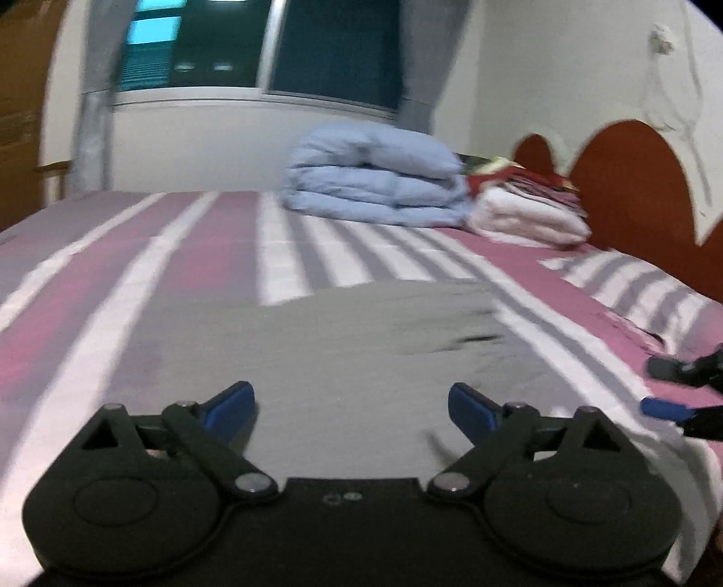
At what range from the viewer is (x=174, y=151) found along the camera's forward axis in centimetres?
134.3

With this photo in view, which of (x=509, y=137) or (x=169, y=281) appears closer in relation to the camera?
(x=169, y=281)

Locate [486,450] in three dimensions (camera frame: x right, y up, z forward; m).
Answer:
(0.032, -0.034, 0.072)

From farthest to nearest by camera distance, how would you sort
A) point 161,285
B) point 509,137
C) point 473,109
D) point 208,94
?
1. point 473,109
2. point 509,137
3. point 208,94
4. point 161,285

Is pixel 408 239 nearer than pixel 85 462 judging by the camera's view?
No

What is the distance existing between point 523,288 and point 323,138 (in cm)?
59.8

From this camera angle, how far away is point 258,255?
20.19 inches

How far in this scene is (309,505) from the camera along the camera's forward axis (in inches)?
2.13

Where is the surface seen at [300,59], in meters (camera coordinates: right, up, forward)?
(-0.268, 1.291, 1.382)

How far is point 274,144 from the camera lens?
59.60 inches

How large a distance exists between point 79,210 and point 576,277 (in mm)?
1367

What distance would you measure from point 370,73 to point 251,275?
1.676 m

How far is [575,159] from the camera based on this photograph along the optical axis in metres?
1.053

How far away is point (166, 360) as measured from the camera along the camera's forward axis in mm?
255

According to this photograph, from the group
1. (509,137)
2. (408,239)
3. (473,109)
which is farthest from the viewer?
(473,109)

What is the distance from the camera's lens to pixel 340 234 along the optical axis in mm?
690

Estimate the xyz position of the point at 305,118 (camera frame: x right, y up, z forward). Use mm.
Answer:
(-238, 972, 1511)

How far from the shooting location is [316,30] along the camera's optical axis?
1326mm

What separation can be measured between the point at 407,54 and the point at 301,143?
1.193m

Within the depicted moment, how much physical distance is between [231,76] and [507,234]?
147.5cm

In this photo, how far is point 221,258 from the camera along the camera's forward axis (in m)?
0.483

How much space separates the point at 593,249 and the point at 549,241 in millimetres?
210

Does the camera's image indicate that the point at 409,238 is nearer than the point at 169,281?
No
